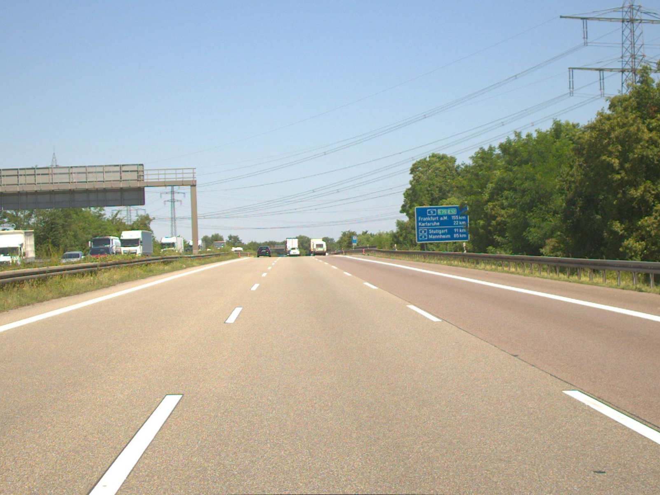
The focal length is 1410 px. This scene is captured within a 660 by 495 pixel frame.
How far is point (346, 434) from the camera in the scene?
10980mm

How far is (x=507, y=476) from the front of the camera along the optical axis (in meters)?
9.05

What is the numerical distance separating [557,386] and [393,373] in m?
2.30

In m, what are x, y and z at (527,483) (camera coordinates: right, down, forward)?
(1.23, 1.45, 8.78)

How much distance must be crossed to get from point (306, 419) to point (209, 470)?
2706 millimetres

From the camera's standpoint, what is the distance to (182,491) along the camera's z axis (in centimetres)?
853

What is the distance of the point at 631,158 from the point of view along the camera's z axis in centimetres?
5901

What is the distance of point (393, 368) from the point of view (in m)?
16.6

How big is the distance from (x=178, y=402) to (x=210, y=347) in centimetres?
662

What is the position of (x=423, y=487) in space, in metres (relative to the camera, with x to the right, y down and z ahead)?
(0.57, 1.45, 8.61)

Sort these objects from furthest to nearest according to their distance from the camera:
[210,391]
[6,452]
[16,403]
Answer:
[210,391] → [16,403] → [6,452]

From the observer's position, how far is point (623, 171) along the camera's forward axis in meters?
58.8

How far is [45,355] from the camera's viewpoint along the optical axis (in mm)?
18728

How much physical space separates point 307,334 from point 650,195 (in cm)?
3701

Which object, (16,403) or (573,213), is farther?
(573,213)

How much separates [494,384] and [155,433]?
190 inches

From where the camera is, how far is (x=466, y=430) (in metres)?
11.1

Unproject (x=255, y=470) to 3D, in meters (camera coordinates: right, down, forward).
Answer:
(-0.49, 1.46, 9.35)

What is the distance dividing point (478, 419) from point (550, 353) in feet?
22.7

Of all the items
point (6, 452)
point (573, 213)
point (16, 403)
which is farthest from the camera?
point (573, 213)

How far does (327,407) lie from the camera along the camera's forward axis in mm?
12736

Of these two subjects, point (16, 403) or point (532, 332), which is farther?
point (532, 332)

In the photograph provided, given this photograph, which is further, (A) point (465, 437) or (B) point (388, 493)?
(A) point (465, 437)
